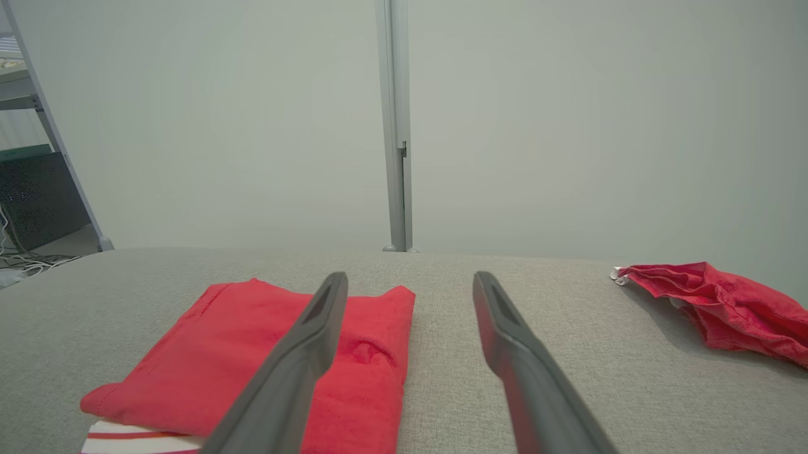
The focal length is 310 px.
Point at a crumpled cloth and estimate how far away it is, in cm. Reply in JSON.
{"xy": [719, 306], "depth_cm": 24.2}
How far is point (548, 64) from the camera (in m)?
0.588
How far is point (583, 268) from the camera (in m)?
0.425
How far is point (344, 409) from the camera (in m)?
0.192
